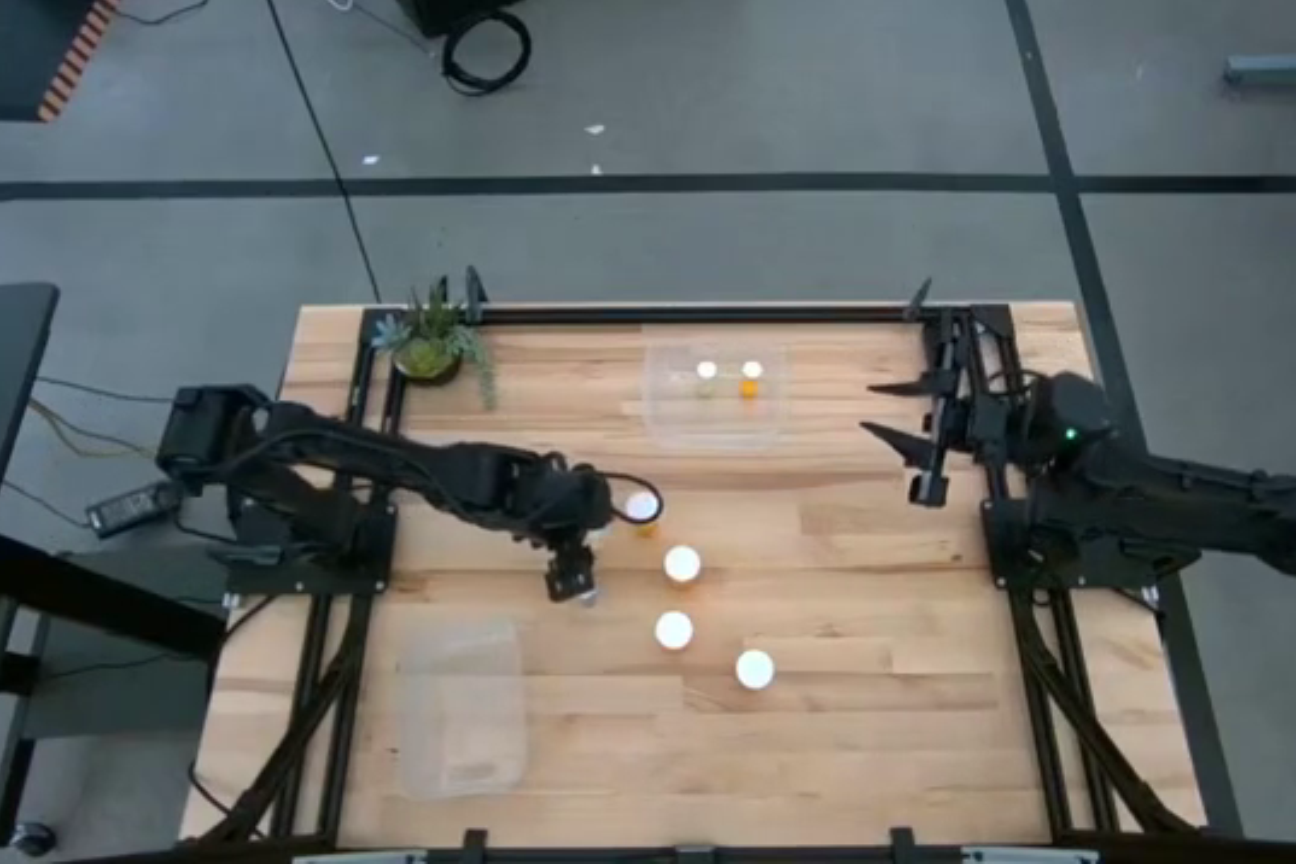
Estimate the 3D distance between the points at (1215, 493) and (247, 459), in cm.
91.9
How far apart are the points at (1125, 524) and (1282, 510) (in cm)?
15.5
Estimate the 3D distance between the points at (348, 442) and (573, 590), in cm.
30.9
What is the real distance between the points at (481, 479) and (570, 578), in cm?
18.9
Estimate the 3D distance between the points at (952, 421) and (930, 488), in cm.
8.4
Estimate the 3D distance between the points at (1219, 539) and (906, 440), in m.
0.36
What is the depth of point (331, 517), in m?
0.90
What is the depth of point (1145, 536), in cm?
87.6
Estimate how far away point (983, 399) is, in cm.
75.0
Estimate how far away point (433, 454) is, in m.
0.75
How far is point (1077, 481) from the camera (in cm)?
79.1
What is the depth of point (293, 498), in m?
0.82
